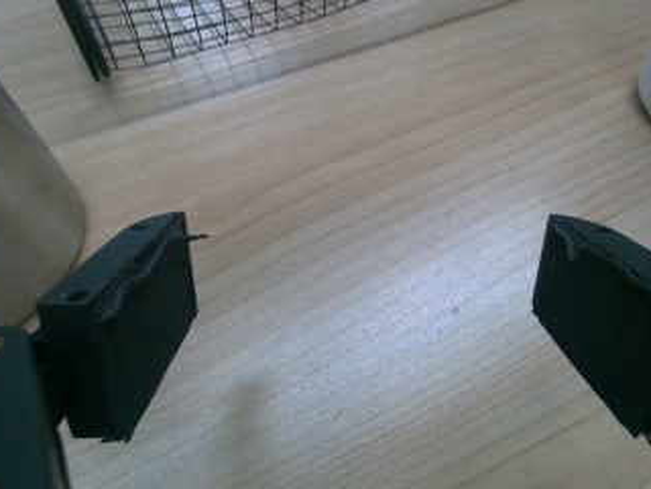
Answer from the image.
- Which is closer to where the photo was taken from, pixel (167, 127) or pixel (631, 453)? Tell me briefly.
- Of pixel (167, 127) and pixel (631, 453), the camera is closer to pixel (631, 453).
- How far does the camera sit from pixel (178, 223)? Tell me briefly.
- From where the picture was taken, pixel (178, 223) is about 10.0 cm away.
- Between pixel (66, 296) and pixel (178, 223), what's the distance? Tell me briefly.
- Measured in 3D, the distance from pixel (66, 296) to pixel (178, 223) is 3.4 cm.
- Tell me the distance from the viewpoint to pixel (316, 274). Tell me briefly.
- From the lens, pixel (316, 274) is about 15.5 cm away.
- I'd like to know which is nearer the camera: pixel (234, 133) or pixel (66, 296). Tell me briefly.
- From the camera's viewpoint, the closer of pixel (234, 133) and pixel (66, 296) is pixel (66, 296).
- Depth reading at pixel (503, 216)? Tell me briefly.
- The depth of pixel (503, 216) is 16.8 cm.
